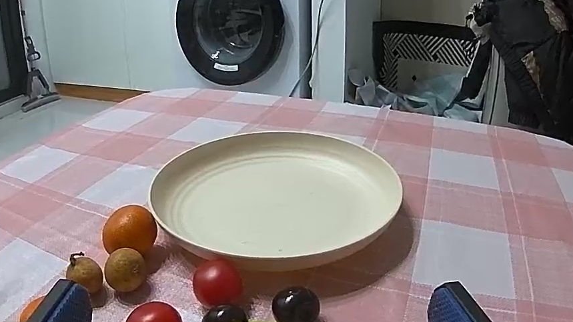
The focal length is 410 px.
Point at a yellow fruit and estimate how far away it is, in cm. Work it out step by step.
Position in the image: (124, 270)
Endpoints: (118, 249), (132, 291)
Size in the image = √((132 - 118)² + (291 - 249)²) = 44 px
Physical size ≈ 2.7 cm
Depth = focal length · physical size / size in the image = 410 · 2.7 / 44 = 25.2 cm
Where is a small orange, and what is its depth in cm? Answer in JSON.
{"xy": [131, 225], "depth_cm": 26.4}
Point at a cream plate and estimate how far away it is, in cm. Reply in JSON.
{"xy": [287, 201], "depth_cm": 33.3}
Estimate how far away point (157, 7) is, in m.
1.82
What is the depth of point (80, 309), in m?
0.10
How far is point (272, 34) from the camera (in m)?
1.42
